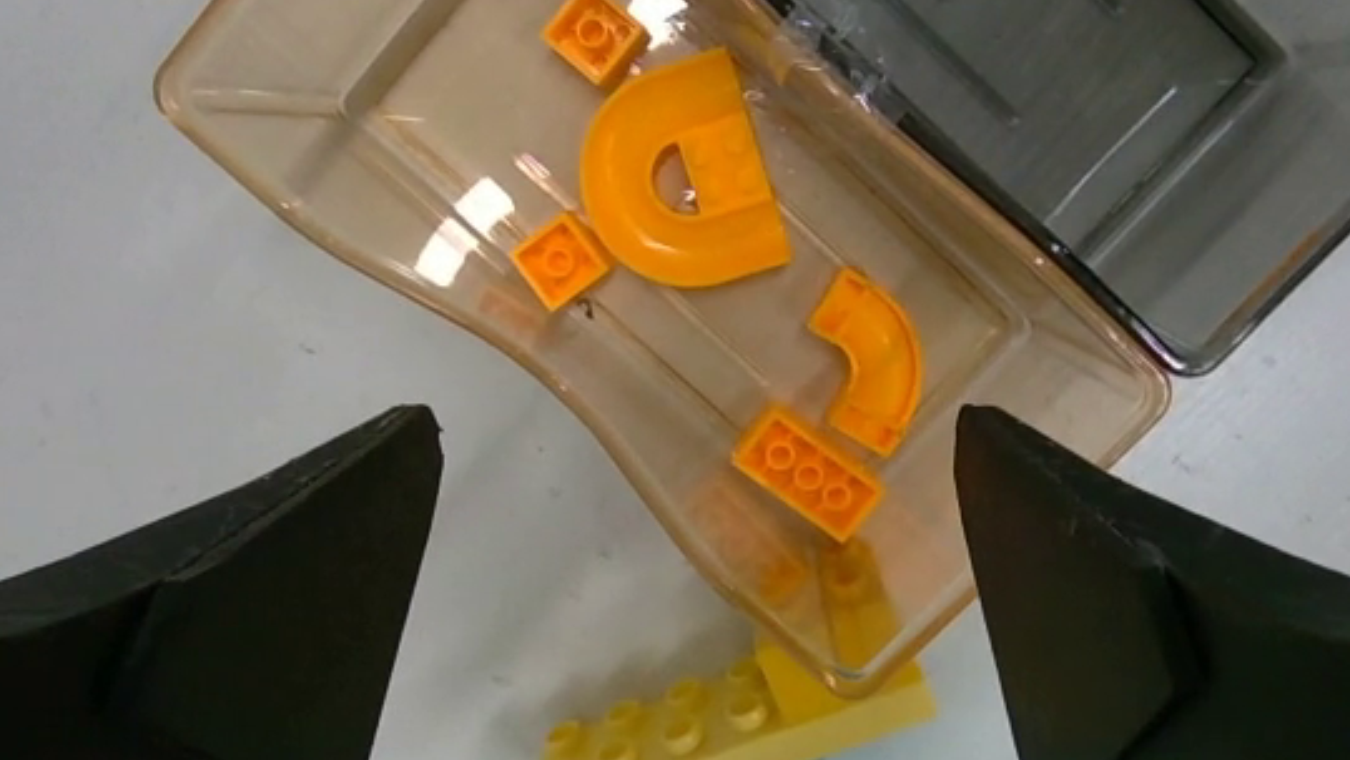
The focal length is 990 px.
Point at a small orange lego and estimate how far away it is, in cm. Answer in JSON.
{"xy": [600, 41], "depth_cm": 20.3}
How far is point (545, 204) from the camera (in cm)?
22.2
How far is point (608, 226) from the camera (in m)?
0.213
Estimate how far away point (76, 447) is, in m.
0.234
